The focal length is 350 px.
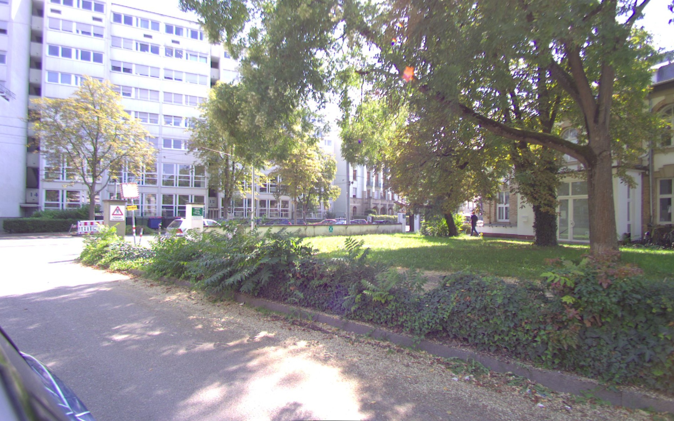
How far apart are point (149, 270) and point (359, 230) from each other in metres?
17.2

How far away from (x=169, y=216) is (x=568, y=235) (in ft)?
133

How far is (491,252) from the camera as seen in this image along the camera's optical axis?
11.5 m

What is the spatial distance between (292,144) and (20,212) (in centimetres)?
3899

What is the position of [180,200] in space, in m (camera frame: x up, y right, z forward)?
(1.12, -18.85, 43.63)

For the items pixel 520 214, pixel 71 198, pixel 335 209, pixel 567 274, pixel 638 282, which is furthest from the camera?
pixel 335 209

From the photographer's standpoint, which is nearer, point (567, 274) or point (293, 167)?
point (567, 274)

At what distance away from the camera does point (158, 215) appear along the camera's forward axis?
42418 millimetres

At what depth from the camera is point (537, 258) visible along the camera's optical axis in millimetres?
9025

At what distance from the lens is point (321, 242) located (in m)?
18.3

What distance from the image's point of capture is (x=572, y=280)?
639cm

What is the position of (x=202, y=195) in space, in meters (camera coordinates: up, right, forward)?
(1.69, -16.44, 44.54)

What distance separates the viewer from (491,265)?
335 inches

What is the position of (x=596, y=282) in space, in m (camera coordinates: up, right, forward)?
(-1.26, 4.72, 6.24)

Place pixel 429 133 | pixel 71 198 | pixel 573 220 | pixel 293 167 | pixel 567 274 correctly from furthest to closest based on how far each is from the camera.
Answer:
pixel 71 198
pixel 293 167
pixel 573 220
pixel 429 133
pixel 567 274

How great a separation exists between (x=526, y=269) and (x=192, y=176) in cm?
4291

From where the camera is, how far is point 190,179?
145 feet

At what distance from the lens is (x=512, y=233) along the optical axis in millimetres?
22482

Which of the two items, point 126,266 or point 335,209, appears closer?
point 126,266

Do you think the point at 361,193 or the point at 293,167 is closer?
the point at 293,167

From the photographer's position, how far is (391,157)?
14.6 m

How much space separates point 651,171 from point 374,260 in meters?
16.8

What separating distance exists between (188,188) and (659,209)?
43703 millimetres
